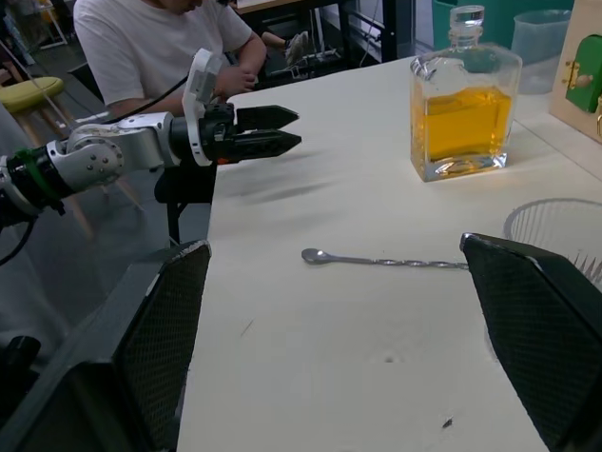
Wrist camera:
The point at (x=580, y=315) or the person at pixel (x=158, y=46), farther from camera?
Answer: The person at pixel (x=158, y=46).
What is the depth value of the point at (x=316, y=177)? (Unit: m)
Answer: It's 0.449 m away.
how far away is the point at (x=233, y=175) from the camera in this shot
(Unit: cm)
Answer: Maybe 48.3 cm.
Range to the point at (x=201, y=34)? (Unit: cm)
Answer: Around 101.3 cm.
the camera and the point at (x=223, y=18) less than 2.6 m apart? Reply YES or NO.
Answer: YES
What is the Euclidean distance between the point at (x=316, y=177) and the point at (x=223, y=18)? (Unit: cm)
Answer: I get 87.8 cm.
